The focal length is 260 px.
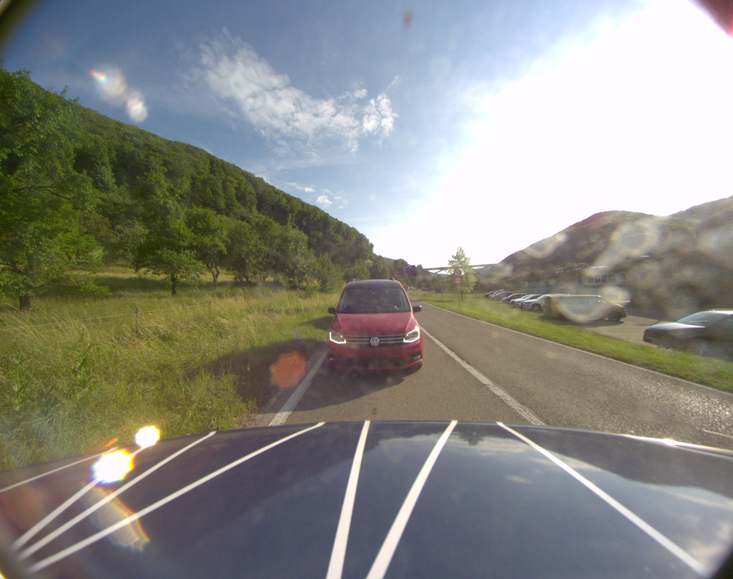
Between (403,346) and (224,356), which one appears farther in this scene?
(224,356)

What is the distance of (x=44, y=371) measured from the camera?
5037 mm

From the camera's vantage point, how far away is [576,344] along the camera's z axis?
728cm

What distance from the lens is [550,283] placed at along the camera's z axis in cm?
6321

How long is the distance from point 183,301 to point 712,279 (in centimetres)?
3815

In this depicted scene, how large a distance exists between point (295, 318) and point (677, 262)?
3568 cm

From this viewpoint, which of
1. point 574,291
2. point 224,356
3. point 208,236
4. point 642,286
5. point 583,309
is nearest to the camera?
point 224,356

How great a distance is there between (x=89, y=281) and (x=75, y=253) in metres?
1.58

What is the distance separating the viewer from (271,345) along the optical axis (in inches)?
288

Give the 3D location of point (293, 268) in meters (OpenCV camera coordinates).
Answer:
(-7.04, -2.30, 24.46)

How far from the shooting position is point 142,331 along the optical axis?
744 cm

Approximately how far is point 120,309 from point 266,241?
15617 millimetres

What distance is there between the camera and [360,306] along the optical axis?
6126 millimetres

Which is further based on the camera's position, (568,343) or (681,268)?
(681,268)

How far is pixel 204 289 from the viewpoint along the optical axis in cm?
2199

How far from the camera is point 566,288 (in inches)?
2159

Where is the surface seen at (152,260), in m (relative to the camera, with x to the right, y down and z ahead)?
(-15.47, -2.28, 18.47)

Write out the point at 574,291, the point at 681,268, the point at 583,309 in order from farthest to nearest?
the point at 574,291 → the point at 681,268 → the point at 583,309

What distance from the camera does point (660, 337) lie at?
10.2 meters

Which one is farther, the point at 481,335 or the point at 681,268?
the point at 681,268

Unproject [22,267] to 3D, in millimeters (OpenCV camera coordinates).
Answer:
(-13603, -969, 10143)

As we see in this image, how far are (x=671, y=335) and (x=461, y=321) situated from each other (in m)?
7.59

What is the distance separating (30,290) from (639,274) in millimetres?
49831
